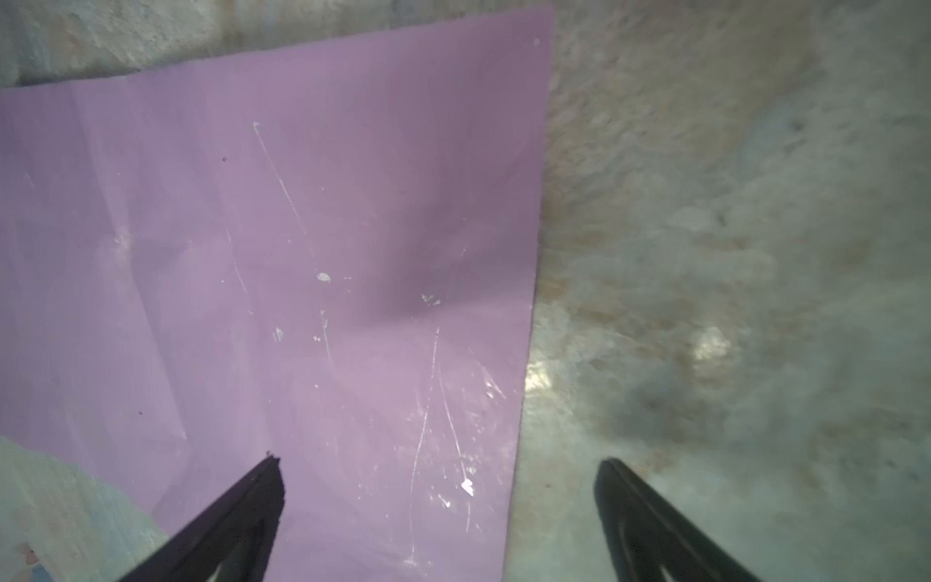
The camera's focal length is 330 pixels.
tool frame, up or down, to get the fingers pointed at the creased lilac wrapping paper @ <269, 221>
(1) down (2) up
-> (2) up
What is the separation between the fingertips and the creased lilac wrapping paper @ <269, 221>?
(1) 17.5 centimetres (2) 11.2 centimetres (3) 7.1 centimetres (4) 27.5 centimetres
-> (2) 11.2 centimetres
